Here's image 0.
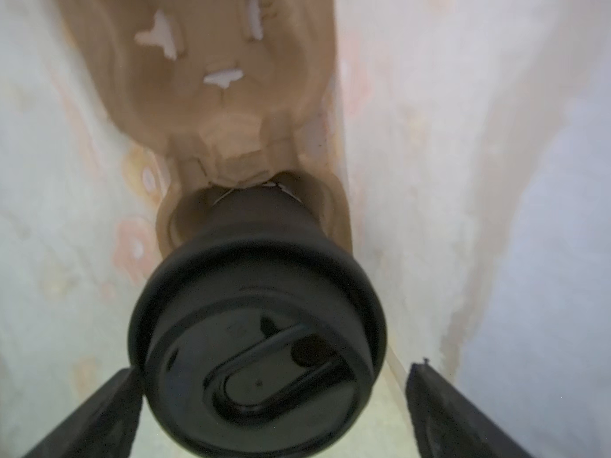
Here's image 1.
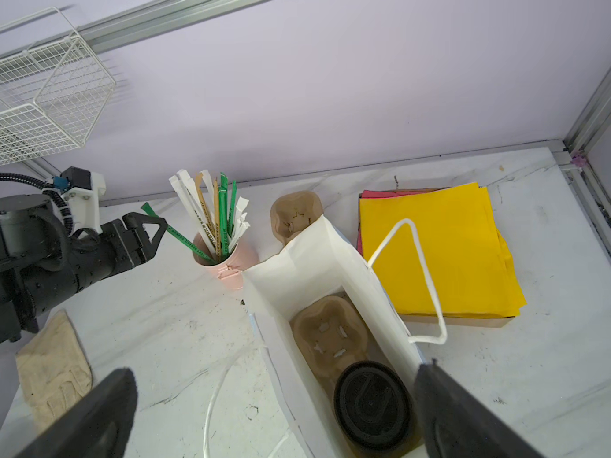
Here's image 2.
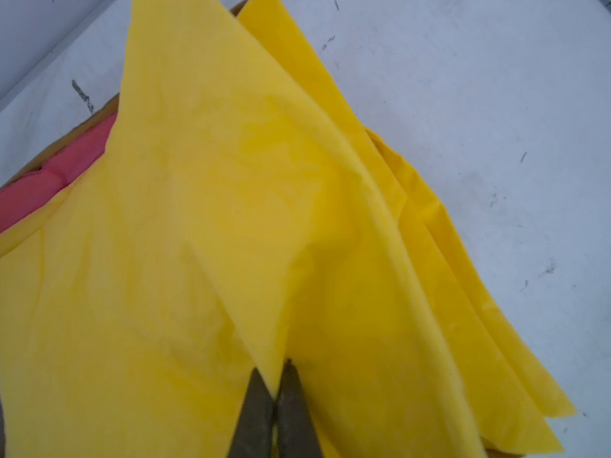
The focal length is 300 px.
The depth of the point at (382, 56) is 18.0 cm.
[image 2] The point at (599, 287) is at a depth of 17.8 cm.
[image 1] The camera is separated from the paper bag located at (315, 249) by 36.7 cm.
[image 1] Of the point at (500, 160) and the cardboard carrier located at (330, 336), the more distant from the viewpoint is the point at (500, 160).
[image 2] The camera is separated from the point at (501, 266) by 18.0 cm.
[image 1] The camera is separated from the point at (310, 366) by 47.8 cm.
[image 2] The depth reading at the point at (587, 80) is 17.6 cm.
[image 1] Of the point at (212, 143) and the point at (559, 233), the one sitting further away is the point at (212, 143).
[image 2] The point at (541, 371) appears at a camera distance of 11.5 cm.
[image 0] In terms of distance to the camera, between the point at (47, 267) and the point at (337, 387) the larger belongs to the point at (47, 267).
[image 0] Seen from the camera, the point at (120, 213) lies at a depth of 18.5 cm.
